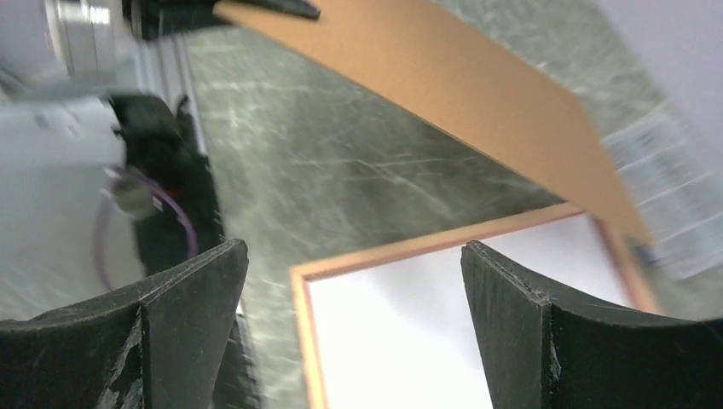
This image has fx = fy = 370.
Q: what is distance of pixel (x=566, y=45) to the camera
(in m) Number only.
A: 0.609
Q: What depth would a depth sensor at the camera report for pixel (x=390, y=176), in m? Number only.
A: 0.546
Q: How far away from the viewer does pixel (x=322, y=289) sit, in m? Number only.
A: 0.497
Q: How far off is pixel (x=556, y=69) from whoever took this picture, in m? Number only.
A: 0.594
